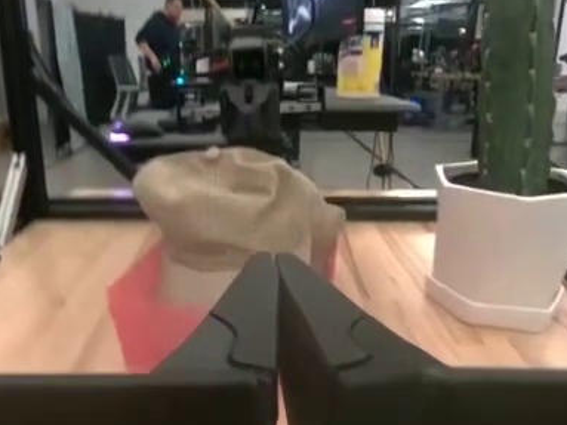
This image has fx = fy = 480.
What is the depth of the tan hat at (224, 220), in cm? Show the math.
Real size: about 15.7 cm
Endpoints: (164, 236), (321, 195)
Apparent size = sqrt((321 - 164)^2 + (236 - 195)^2) = 162 px
Distance from the camera = focal length * real size / apparent size = 480 * 15.7 / 162 = 46.5 cm
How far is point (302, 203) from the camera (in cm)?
45.4
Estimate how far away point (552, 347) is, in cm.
43.7
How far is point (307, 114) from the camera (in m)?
0.604
